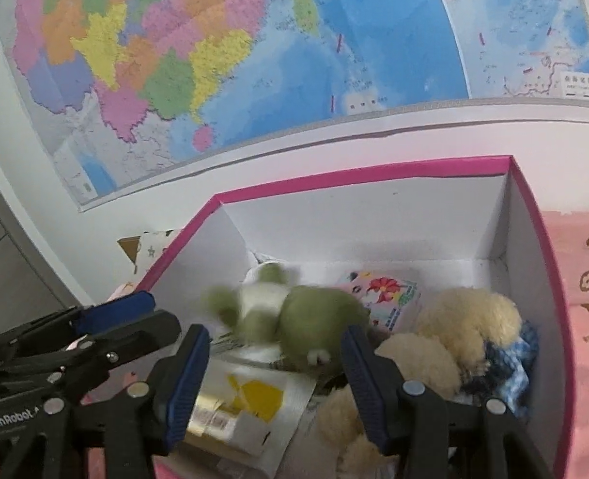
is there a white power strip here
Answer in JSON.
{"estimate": false}
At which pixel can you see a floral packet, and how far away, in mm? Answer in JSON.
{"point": [387, 296], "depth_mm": 222}
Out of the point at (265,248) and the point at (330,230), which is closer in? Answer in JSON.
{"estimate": "point at (330,230)"}
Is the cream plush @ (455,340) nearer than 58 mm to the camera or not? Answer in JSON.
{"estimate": false}
